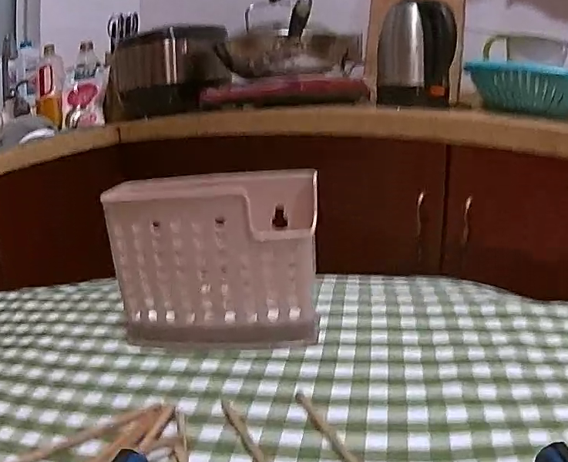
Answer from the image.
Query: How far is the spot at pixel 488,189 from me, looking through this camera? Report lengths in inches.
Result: 25
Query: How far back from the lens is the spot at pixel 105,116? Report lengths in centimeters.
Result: 129
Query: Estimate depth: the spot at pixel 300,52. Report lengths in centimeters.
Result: 97
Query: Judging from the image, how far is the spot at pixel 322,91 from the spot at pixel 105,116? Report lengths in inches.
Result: 27
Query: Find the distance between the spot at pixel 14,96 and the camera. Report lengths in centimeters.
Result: 118
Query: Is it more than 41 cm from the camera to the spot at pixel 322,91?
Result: Yes
